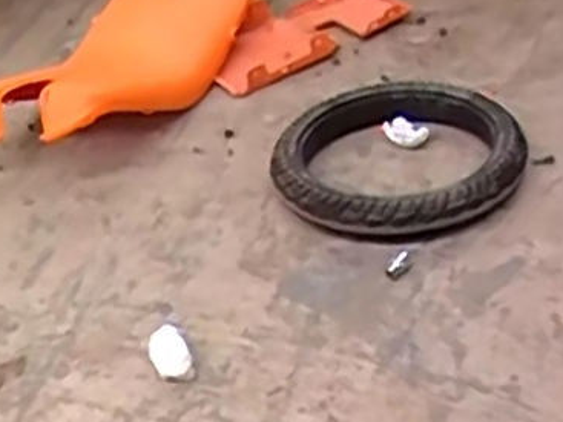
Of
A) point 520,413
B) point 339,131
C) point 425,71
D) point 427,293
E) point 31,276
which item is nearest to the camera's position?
point 520,413

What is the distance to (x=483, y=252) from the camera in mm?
1328

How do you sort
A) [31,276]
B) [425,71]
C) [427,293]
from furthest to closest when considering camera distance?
[425,71] > [31,276] > [427,293]

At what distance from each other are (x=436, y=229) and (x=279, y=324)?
0.251m

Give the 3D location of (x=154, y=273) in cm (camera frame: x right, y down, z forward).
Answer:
(-17.6, 8.7, 136.7)

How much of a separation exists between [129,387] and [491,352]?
1.425 feet

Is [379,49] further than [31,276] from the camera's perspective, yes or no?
Yes

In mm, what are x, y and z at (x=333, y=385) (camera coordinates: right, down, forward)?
(61, 204, 1144)

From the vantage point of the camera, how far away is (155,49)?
1.802m

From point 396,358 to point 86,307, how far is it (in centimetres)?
42.5

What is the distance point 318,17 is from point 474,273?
2.685ft

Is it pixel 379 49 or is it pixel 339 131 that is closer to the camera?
pixel 339 131

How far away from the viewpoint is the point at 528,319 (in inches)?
47.44

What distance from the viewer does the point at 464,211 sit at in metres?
1.337

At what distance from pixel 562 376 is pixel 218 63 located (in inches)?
36.54

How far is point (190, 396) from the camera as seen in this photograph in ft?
3.793

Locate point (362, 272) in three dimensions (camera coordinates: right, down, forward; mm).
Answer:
(109, 82, 1314)

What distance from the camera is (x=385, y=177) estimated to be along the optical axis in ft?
4.856

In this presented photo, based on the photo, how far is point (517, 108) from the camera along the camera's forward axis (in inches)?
66.06

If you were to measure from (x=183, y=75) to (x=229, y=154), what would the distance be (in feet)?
0.747

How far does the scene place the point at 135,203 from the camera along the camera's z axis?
1.494 metres

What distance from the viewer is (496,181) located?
4.470 feet

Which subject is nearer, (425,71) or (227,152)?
(227,152)
